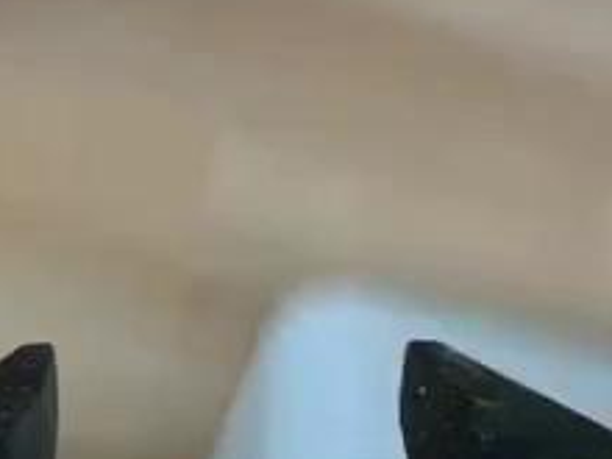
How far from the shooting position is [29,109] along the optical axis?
0.243 meters

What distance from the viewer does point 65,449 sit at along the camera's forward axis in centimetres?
31.0

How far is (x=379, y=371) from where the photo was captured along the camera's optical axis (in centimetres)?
24.4

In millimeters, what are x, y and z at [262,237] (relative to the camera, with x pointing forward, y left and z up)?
(267, 13, -2)

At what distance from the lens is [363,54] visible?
240 mm

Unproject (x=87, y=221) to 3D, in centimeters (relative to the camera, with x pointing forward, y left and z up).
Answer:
(26.2, 6.5, 0.3)

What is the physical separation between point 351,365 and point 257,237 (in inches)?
1.90

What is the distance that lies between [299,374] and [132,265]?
0.062 metres

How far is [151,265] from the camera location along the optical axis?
10.66 inches

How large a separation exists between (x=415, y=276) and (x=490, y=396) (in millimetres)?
182

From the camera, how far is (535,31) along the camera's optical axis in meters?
0.239

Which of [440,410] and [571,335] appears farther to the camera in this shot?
[571,335]

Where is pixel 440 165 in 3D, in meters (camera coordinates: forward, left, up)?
(0.258, -0.036, 0.018)

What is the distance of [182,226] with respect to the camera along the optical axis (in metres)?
0.264

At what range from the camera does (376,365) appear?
24.6cm

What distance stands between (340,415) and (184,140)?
85 millimetres

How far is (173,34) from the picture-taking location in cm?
23.4

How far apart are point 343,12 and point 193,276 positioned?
0.091 metres

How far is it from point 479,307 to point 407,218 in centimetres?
3.8
